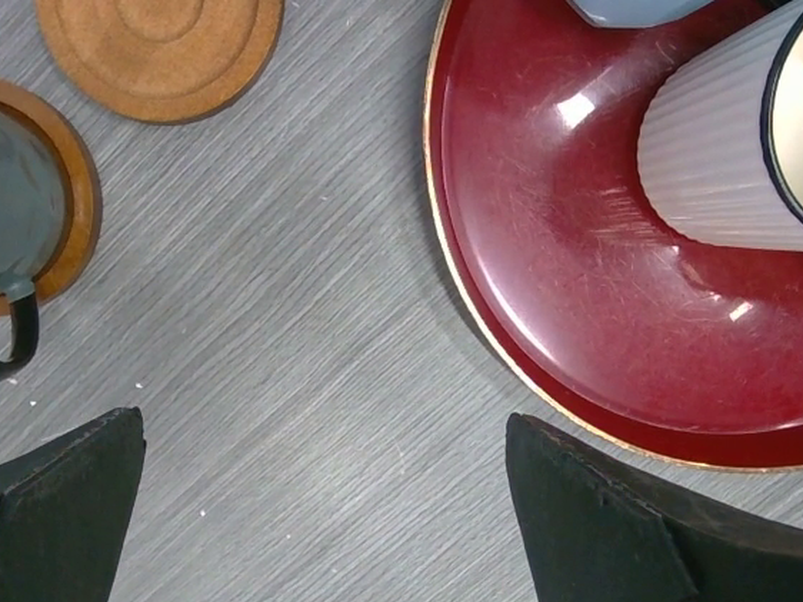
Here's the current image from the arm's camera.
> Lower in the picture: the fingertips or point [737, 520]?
Point [737, 520].
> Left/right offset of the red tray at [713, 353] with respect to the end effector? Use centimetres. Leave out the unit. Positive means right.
18.3
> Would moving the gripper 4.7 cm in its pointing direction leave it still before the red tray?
Yes.
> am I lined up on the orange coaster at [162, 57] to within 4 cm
No.
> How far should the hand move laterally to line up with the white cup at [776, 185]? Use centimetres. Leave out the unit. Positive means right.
13.7
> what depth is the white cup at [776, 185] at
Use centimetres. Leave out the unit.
18.5
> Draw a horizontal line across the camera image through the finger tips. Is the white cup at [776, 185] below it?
No.
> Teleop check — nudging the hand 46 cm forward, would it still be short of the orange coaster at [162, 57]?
No.
